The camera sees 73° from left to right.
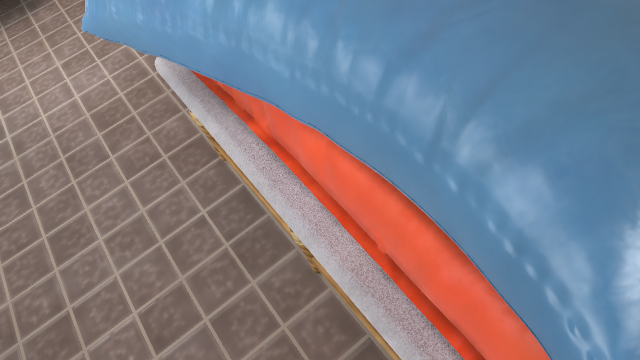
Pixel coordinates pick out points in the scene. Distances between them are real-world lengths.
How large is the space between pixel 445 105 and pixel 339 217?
0.551m

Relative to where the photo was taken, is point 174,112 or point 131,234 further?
point 174,112

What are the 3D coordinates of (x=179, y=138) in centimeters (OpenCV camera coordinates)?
(-68.1, -20.1, 210.4)

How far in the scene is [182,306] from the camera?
159.6 cm

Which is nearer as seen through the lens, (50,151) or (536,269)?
(536,269)

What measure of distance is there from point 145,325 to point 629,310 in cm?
150.6

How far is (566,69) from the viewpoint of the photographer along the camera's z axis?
587mm

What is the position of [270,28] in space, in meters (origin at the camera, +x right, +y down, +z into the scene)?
(-0.107, -0.328, 0.940)

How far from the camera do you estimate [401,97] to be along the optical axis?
0.739 metres

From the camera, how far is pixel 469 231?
28.14 inches

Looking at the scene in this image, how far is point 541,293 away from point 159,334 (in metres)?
1.350

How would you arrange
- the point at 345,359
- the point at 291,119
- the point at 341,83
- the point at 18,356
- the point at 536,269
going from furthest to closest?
1. the point at 18,356
2. the point at 345,359
3. the point at 291,119
4. the point at 341,83
5. the point at 536,269

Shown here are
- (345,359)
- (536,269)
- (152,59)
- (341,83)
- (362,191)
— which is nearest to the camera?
(536,269)

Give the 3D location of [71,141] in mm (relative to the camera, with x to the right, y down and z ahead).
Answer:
(-1290, -200, 2252)

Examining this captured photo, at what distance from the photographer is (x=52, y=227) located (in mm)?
1941

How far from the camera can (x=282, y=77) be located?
38.70 inches

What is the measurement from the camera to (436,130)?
70.5 cm

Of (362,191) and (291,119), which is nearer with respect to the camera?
(362,191)

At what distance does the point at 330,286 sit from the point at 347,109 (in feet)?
2.750

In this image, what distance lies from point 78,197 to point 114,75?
84.8 cm

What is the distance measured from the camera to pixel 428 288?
91.7cm

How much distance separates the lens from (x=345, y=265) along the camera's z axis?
3.617 ft

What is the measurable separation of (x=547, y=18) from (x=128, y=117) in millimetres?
2122
